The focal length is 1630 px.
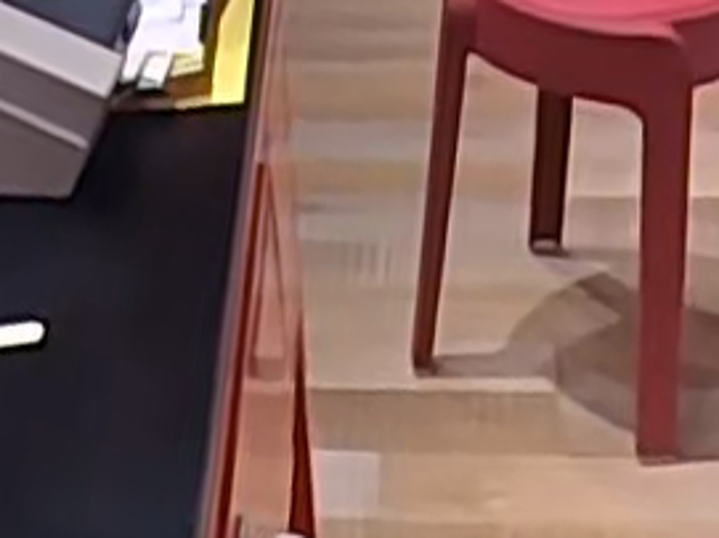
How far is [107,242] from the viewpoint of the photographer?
0.58 m

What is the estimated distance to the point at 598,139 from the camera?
1.74 meters

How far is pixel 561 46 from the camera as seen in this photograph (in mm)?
1347

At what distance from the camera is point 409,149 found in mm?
1947

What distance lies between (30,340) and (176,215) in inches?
4.60

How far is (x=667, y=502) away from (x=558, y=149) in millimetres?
360

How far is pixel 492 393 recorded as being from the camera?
62.94 inches

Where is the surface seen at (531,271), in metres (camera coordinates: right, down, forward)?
(0.177, 0.002, 1.715)

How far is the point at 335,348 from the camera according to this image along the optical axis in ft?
5.33

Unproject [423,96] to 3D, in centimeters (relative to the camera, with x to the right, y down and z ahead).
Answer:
(7.8, -21.4, 202.7)

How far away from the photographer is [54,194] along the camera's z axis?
566 mm

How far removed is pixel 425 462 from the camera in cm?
152.7

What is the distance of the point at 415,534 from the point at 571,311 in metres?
0.35

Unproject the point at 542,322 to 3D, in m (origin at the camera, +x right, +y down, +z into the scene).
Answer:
(0.183, 0.052, 1.675)

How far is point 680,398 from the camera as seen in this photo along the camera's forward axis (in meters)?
1.59
